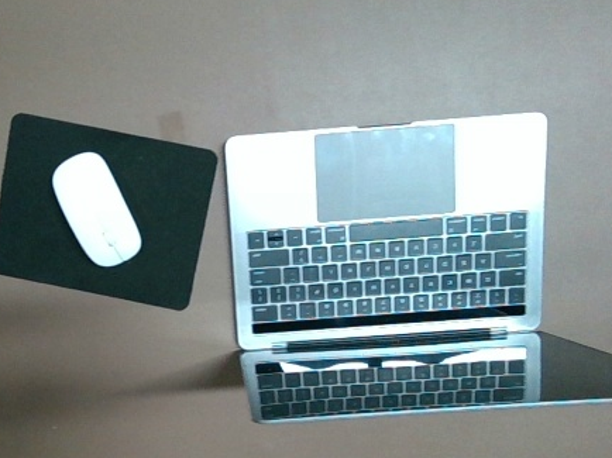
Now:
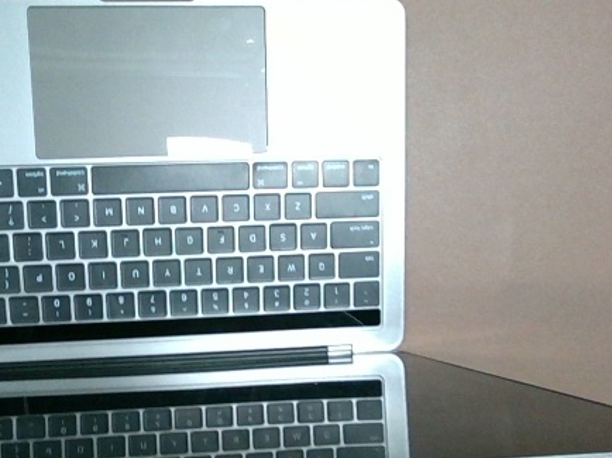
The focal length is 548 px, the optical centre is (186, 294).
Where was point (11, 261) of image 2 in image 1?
[301, 282]
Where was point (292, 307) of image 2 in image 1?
[468, 305]
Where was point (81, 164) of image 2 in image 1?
[342, 224]
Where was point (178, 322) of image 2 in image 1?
[398, 315]
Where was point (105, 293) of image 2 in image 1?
[355, 300]
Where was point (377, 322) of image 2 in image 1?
[523, 312]
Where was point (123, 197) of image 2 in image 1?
[367, 243]
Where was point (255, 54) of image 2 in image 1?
[449, 153]
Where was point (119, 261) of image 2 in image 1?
[363, 280]
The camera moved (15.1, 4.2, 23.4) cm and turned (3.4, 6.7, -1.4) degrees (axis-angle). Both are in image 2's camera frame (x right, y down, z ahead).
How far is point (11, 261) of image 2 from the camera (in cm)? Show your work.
Match in image 1: (301, 282)
Lens distortion: small
Corrected for the turn = (301, 282) rotated by (-3.4, -6.7, 1.4) degrees = (235, 316)
Shift in x = 235 - 11 = 224 px
Pixels from centre = 235 - 186 = 49 px
Depth = (focal length · move right - pixels from centre · move ahead) / shift = (548 · 15.1 - 49 · 23.4) / 224 = (8274.8 - 1146.6) / 224 = 7128.2 / 224 = 31.8 cm
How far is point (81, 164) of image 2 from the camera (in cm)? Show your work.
Match in image 1: (342, 224)
Lens distortion: small
Corrected for the turn = (342, 224) rotated by (-3.4, -6.7, 1.4) degrees = (275, 261)
Shift in x = 275 - 81 = 194 px
Pixels from centre = 275 - 186 = 89 px
Depth = (focal length · move right - pixels from centre · move ahead) / shift = (548 · 15.1 - 89 · 23.4) / 194 = (8274.8 - 2082.6) / 194 = 6192.2 / 194 = 31.9 cm
